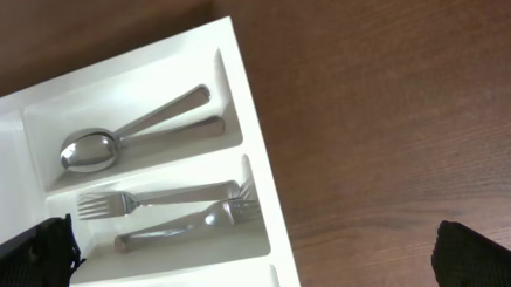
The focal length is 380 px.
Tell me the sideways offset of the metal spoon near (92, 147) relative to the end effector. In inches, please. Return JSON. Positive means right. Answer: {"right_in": -7.1}
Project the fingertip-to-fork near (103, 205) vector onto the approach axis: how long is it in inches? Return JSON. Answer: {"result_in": 10.6}
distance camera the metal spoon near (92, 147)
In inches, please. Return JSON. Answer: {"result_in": 16.7}
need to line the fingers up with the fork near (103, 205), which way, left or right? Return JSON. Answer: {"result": "left"}
